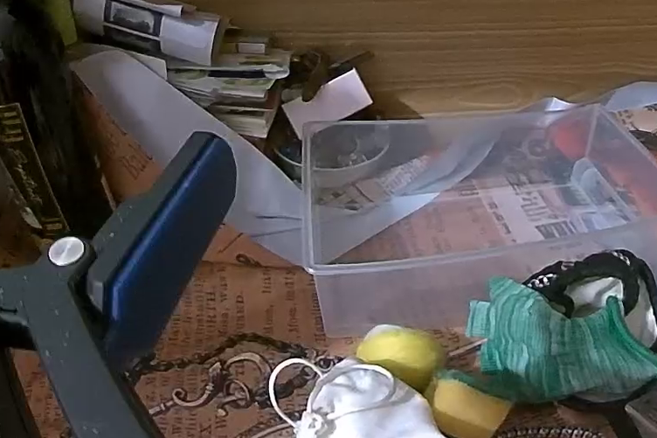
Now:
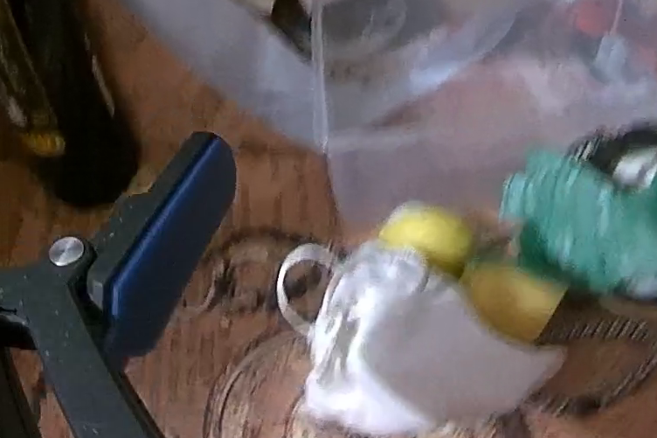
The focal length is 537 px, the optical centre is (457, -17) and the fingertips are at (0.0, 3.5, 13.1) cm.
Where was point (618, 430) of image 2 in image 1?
out of view
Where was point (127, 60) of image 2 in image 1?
[132, 181]
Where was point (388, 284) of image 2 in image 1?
[363, 391]
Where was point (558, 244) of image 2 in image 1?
[515, 360]
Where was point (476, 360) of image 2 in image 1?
out of view
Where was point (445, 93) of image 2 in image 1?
[424, 217]
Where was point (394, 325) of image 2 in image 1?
[367, 424]
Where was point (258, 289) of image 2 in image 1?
[250, 388]
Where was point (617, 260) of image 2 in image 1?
[569, 372]
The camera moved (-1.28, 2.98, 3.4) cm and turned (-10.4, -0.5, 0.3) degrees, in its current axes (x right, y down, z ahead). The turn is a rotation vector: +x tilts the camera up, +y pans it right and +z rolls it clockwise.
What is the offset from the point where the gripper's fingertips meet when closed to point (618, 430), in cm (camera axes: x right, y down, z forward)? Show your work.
Same point in image 1: out of view, so can't triangulate
Estimated depth ≈ 15.6 cm
Right of the camera ≈ 6.6 cm
Down from the camera ≈ 18.5 cm
From the fingertips = (right, down, depth) − fingertips = (6.6, 18.5, 15.6) − (0.0, 3.5, 13.1) = (6.6, 15.0, 2.5) cm
Is that point where the fingertips would close? no
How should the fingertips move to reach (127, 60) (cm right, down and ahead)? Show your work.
Same point in image 1: (132, 181)
Lens distortion: too large to triangulate
Estimated depth ≈ 28.3 cm
Right of the camera ≈ -20.4 cm
Down from the camera ≈ 4.8 cm
From the fingertips = (right, down, depth) − fingertips = (-20.4, 4.8, 28.3) − (0.0, 3.5, 13.1) = (-20.4, 1.3, 15.2) cm
Is that point where the fingertips would close? no
